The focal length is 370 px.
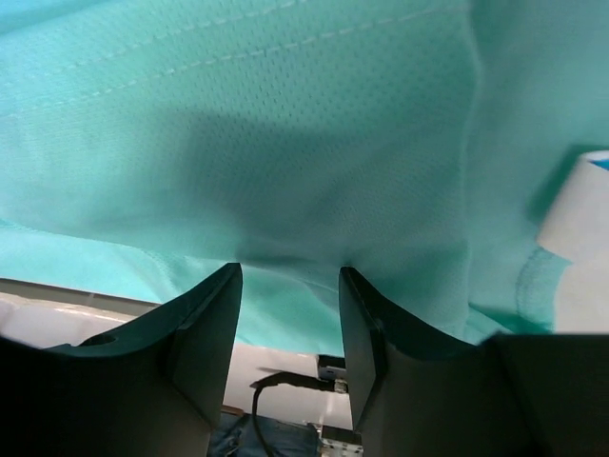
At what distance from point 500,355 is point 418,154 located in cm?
6.7

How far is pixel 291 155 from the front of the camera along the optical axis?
98mm

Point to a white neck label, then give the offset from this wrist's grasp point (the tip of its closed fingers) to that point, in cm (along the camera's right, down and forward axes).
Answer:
[580, 204], offset (7.3, -2.4, -6.0)

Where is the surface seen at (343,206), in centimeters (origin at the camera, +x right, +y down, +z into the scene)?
(1.2, -0.8, 11.3)

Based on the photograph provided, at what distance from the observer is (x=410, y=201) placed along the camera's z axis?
107 mm

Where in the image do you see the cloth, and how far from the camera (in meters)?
[286,125], 0.091 meters

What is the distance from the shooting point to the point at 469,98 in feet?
0.264

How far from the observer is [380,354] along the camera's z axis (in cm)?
7.4

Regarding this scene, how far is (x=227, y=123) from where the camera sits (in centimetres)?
9.4

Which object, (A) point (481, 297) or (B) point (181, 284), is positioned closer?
(A) point (481, 297)

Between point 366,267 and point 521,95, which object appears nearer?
point 521,95

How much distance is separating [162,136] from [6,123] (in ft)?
0.159

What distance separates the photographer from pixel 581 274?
0.128 metres

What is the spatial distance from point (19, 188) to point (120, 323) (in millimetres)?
204

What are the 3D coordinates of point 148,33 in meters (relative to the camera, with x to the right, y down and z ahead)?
(-0.034, -0.043, 0.080)

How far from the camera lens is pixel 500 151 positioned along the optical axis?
92mm

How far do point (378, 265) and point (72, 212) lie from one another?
11.1 centimetres

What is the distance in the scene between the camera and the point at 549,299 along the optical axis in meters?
0.146

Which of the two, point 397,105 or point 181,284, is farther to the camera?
point 181,284
